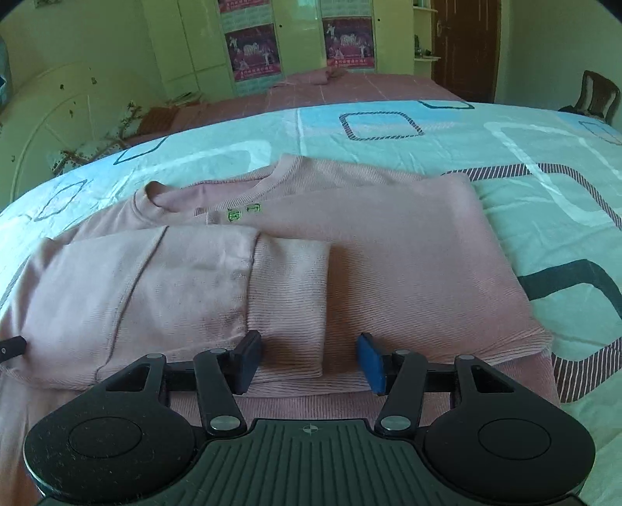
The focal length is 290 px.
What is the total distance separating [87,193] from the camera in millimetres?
362

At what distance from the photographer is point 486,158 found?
280 mm

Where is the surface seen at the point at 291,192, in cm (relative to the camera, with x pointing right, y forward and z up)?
(-1.6, 25.6, 6.9)

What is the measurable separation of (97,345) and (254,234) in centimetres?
14.2

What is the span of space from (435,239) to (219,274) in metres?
0.155

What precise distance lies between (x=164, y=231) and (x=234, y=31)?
2266 mm

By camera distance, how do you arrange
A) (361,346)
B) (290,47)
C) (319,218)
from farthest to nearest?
1. (290,47)
2. (319,218)
3. (361,346)

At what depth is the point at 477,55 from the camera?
2.010 m

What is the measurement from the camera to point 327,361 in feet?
0.487

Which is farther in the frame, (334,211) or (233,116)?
(233,116)

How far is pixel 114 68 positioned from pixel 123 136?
57.3 centimetres

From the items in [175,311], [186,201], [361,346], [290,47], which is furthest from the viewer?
[290,47]

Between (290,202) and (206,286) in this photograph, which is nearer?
(206,286)

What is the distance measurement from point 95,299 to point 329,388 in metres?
0.195

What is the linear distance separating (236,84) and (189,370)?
2.438 meters

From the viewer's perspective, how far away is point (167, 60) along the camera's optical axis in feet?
5.522

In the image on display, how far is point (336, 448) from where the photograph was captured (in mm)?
50

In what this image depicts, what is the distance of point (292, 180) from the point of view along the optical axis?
0.880ft

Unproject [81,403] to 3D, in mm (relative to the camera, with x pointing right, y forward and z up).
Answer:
(-57, 50, -34)

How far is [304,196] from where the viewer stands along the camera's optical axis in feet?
0.813

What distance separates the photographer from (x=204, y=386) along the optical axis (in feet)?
0.235

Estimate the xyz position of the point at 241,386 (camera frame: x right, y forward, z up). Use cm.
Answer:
(-2.4, 9.8, -4.3)
